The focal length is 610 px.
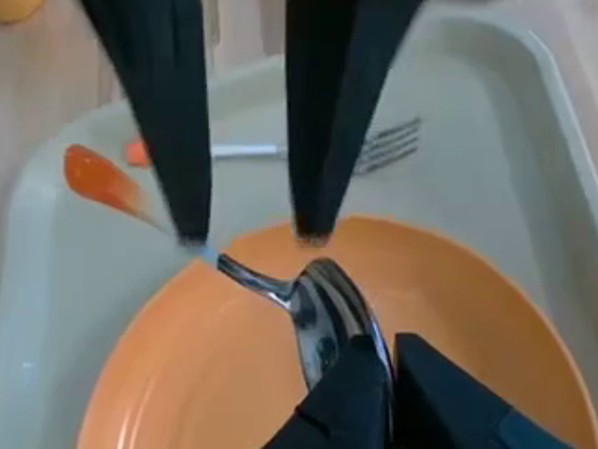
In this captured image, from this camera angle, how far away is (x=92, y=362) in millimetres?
364

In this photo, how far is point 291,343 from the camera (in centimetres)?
32.5

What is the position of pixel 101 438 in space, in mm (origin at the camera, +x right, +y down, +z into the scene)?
(-100, 109, 308)

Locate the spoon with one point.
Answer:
[291,293]

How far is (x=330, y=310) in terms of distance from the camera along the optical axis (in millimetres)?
129

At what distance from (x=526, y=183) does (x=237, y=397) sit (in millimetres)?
196

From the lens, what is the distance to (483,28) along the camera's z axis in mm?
365

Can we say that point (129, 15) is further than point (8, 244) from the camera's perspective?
No

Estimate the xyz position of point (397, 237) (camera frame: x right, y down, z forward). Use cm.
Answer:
(5.1, 0.7, 31.0)

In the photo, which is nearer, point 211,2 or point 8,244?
point 8,244

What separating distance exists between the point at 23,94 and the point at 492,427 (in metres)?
0.499

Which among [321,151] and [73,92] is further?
[73,92]

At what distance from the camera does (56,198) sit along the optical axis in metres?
0.423

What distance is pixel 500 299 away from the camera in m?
0.280

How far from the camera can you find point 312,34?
0.148m

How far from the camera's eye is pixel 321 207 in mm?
140

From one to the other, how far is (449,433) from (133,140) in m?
0.382

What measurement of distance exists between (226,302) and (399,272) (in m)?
0.098
